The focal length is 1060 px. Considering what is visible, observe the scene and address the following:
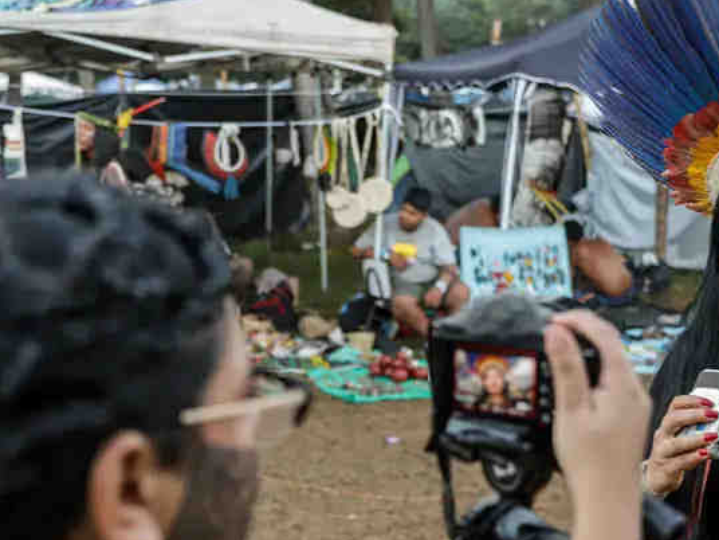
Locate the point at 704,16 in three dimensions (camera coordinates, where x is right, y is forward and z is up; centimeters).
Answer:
(67, 202, 49)

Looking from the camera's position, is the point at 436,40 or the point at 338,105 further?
the point at 436,40

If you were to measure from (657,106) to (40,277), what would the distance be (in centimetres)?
168

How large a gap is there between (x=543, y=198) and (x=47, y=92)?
39.1 feet

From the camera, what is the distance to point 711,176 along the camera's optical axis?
83.9 inches

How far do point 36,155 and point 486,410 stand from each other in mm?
13279

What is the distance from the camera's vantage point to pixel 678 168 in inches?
87.9

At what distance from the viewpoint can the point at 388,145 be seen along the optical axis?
9.67 meters

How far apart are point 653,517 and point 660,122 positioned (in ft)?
4.37

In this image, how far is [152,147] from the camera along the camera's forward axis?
10869 mm

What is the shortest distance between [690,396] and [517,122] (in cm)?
763

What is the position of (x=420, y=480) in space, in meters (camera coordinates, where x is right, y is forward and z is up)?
(0.33, 5.65, -1.12)

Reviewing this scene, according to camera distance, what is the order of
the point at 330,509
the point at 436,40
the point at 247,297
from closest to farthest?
the point at 330,509 < the point at 247,297 < the point at 436,40

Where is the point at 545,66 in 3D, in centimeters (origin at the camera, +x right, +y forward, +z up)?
(151, 853, 164)

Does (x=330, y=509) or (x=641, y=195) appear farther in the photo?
(x=641, y=195)

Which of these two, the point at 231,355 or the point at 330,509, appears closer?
the point at 231,355

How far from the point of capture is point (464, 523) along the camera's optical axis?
45.3 inches

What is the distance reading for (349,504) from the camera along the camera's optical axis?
5.25 m

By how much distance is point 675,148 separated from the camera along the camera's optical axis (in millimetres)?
2196

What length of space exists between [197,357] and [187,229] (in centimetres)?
12

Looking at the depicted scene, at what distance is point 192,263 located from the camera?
93cm

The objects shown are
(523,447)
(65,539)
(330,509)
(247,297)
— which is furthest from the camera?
(247,297)

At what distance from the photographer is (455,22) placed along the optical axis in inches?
1727
